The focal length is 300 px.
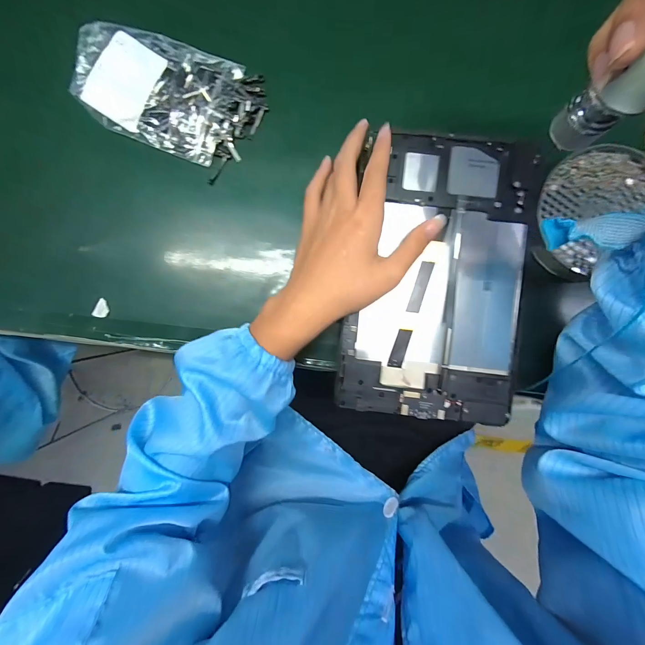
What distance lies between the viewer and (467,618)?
183mm

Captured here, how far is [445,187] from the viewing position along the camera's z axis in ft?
0.841

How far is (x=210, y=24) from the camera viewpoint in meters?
0.358

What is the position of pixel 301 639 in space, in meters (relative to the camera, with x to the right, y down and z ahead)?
(-0.012, 0.190, 0.179)

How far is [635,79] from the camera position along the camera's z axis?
13.5 centimetres

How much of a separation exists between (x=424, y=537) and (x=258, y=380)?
190 millimetres

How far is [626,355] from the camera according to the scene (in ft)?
0.621

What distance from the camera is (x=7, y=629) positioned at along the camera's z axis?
18.1 centimetres

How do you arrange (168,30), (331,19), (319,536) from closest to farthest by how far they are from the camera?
(319,536), (168,30), (331,19)

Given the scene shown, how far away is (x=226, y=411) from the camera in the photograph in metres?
0.239

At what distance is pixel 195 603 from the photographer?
20.1 cm

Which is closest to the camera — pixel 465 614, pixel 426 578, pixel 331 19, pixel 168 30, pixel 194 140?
pixel 465 614

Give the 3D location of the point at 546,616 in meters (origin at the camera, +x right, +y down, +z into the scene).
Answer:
(0.163, 0.213, 0.217)

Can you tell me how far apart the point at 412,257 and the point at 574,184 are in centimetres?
17.1

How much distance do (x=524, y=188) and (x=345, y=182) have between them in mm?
155

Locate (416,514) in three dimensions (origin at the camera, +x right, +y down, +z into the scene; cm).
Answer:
(8.8, 17.9, 27.8)

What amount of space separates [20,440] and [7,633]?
567mm

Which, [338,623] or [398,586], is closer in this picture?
[338,623]

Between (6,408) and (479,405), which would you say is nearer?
(479,405)

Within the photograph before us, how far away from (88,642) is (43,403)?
0.572 metres

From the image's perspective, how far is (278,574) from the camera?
0.211 meters

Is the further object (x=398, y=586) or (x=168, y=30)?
(x=168, y=30)

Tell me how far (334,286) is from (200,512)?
223mm
